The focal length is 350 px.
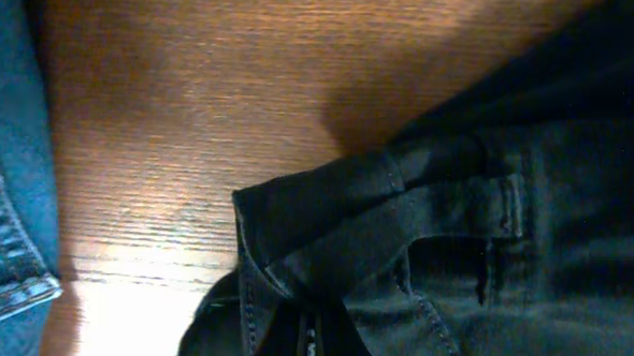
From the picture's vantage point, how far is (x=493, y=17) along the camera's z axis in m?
0.108

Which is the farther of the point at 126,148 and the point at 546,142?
the point at 126,148

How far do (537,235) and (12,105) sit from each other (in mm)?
188

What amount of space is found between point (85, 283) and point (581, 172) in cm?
19.7

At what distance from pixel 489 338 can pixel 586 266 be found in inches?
1.64

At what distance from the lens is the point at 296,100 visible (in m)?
0.121

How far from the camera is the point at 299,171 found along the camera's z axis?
0.420 feet

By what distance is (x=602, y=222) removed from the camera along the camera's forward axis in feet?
0.378

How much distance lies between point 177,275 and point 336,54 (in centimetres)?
10.9

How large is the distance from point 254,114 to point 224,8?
0.036 meters

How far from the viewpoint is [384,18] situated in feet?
0.365

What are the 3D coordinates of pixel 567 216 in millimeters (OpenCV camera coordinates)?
(83, 13, 115)

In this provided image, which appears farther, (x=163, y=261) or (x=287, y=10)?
(x=163, y=261)

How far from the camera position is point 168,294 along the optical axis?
5.85 inches

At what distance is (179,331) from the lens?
0.153m

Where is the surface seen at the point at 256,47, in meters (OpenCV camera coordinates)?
(-0.021, -0.044, 0.117)

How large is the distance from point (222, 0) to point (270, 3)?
0.016 m

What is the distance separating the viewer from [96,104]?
0.129 meters

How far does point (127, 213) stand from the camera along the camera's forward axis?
0.140m

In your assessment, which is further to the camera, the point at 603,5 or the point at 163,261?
the point at 163,261

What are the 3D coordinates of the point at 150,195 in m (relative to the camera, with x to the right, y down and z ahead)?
(-0.065, 0.007, 0.137)
